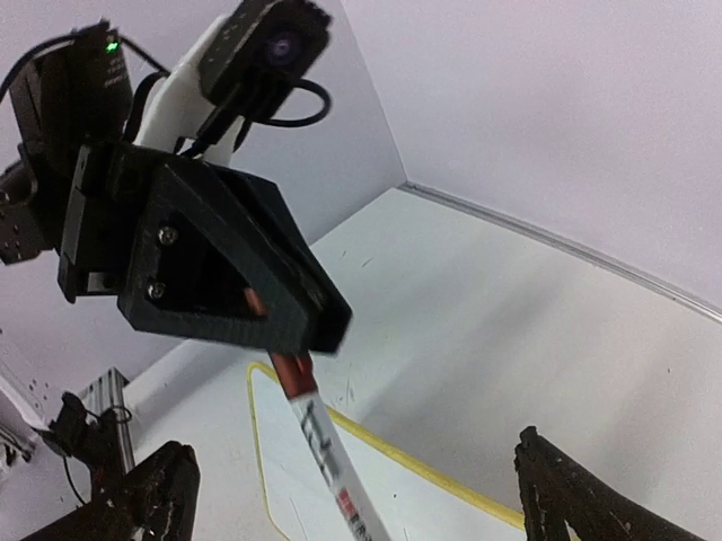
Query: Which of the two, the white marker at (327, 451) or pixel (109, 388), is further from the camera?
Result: pixel (109, 388)
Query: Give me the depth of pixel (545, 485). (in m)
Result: 0.076
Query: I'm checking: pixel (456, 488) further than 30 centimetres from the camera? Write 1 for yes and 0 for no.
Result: 0
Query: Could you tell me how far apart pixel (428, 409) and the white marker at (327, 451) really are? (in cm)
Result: 33.7
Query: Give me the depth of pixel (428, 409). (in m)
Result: 0.421
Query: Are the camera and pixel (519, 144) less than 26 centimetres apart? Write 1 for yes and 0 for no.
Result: 0
